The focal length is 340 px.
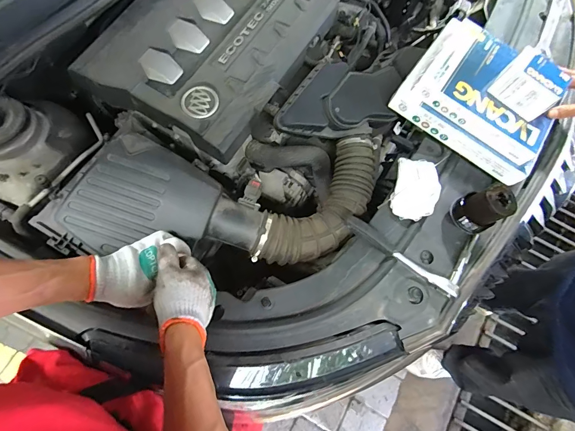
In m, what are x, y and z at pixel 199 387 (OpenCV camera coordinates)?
(-0.098, 0.191, 0.375)

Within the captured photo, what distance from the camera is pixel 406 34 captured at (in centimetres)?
98.9

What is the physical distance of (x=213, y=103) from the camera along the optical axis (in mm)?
666

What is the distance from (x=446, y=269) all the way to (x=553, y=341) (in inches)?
9.98

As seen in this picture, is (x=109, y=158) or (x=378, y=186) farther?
(x=378, y=186)

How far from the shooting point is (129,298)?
1.657 feet

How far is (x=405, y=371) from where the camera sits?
1.298 meters

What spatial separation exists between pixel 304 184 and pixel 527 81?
1.664 ft

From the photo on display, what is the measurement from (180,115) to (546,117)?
0.683 meters

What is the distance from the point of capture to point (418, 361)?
4.177 feet

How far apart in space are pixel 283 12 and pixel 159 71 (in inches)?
11.46

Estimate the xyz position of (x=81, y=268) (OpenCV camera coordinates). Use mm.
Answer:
(-292, 75, 479)

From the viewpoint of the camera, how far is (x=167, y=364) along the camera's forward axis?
39.1cm

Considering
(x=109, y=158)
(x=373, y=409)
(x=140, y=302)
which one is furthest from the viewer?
(x=373, y=409)

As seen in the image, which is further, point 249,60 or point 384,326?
point 249,60

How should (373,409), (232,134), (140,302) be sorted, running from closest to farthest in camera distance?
1. (140,302)
2. (232,134)
3. (373,409)

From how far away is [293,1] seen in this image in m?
0.729

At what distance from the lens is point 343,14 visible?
80.2cm

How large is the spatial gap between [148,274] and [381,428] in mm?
1158

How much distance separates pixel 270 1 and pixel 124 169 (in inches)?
18.55

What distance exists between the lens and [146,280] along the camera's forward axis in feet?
1.660

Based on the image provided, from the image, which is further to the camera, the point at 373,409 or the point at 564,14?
the point at 373,409

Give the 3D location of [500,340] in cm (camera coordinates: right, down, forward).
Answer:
(86.4, 50.7, 136.8)
